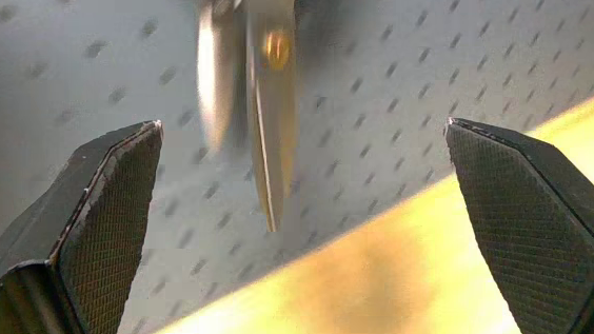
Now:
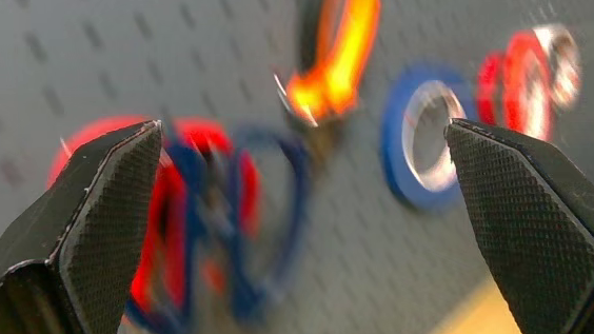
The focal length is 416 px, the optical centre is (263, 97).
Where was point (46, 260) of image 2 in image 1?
on the gripper
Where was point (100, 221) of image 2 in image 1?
on the gripper
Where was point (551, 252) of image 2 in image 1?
on the gripper
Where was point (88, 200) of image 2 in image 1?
on the gripper
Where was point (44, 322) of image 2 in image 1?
on the gripper
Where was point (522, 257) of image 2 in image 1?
on the gripper
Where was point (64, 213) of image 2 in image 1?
on the gripper
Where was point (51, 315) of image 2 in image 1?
on the gripper
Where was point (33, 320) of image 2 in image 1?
on the gripper
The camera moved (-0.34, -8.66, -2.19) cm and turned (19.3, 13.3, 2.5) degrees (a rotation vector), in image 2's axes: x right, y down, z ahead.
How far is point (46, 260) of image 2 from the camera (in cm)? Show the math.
Same point in image 1: it moves with the camera, so can't triangulate
Depth by eye: about 5.6 cm
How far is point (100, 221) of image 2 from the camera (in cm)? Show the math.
Same point in image 1: it moves with the camera, so can't triangulate
Depth by eye: about 6.8 cm
